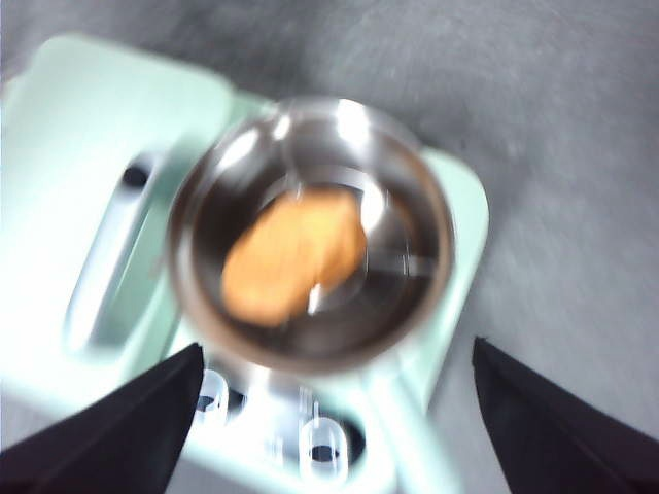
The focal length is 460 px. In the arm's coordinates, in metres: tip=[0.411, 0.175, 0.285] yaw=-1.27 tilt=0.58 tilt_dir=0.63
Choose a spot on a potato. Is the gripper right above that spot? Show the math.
Potato: at (295, 254)
Where the gripper would land: (382, 344)
Gap right in the picture ~ -0.046 m
Gap up in the picture ~ 0.046 m
Picture right, in the arm's axes = (cos(yaw), sin(yaw)) = (cos(-1.27), sin(-1.27)) = (0.296, -0.955)
Picture up, in the arm's axes = (-sin(yaw), cos(yaw)) = (0.955, 0.296)
Move = gap right * picture right + gap up * picture up = -0.046 * (0.296, -0.955) + 0.046 * (0.955, 0.296) = (0.030, 0.058) m
Goal = tip + move = (0.411, 0.175) + (0.030, 0.058) = (0.441, 0.233) m
Distance to move = sqrt(0.030**2 + 0.058**2) = 0.065 m
Lined up (within 0.02 m)? 0.065 >= 0.02, so no
